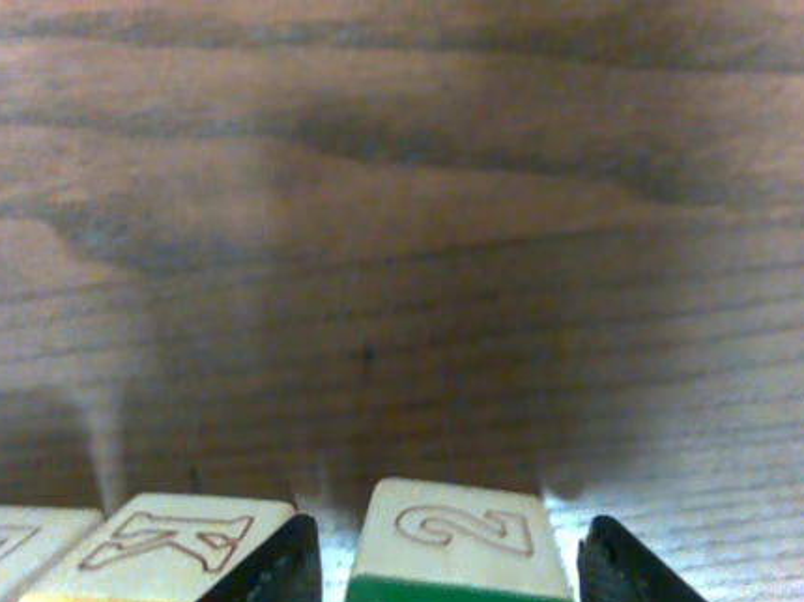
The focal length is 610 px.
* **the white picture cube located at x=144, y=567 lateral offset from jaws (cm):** left 4
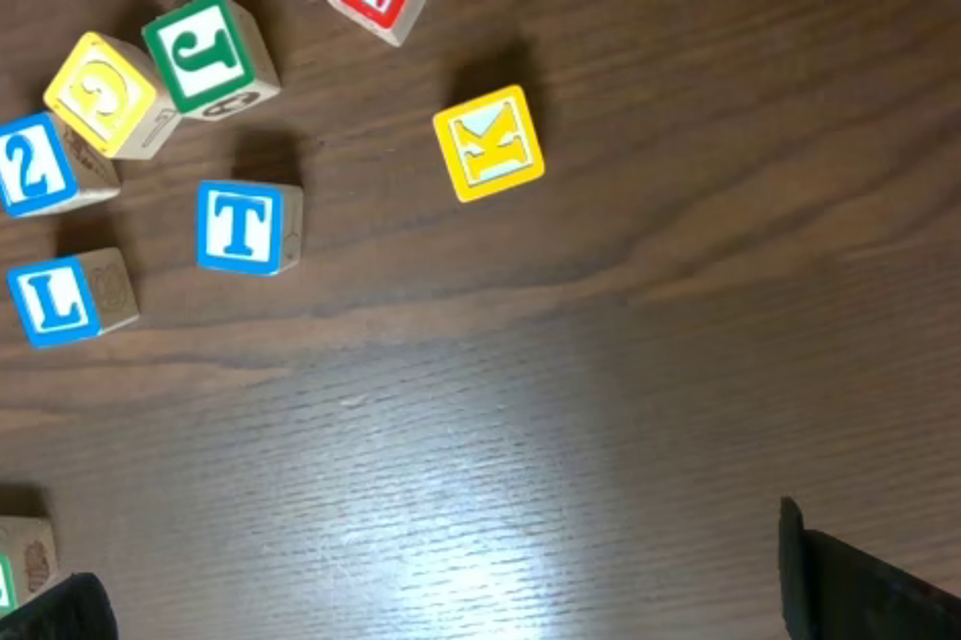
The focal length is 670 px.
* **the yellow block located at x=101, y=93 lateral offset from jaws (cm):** left 11
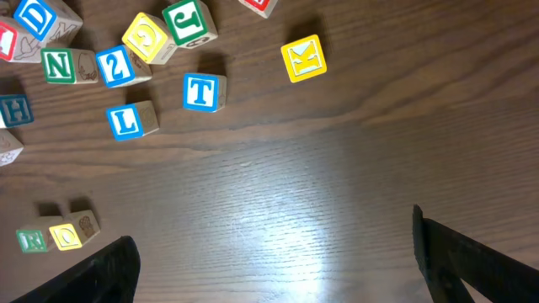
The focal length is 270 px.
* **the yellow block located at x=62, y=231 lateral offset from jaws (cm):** left 22
